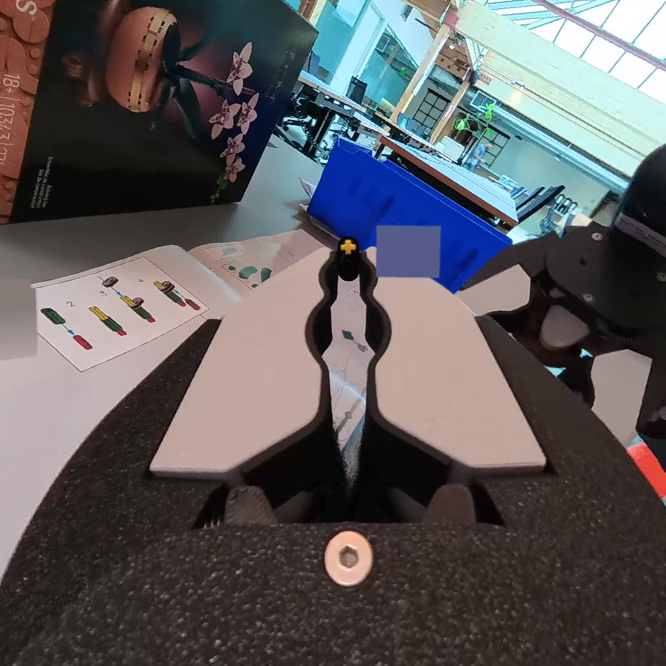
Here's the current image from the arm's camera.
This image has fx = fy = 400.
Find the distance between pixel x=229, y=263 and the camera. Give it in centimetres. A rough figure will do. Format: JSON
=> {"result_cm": 32}
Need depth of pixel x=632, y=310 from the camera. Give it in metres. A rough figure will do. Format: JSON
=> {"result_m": 0.22}
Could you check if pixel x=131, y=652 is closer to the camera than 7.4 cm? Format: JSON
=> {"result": true}
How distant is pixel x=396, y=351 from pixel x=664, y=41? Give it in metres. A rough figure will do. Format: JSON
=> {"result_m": 6.83}
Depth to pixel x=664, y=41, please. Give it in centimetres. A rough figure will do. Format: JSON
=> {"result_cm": 429}
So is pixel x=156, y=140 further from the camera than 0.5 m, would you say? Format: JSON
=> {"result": false}
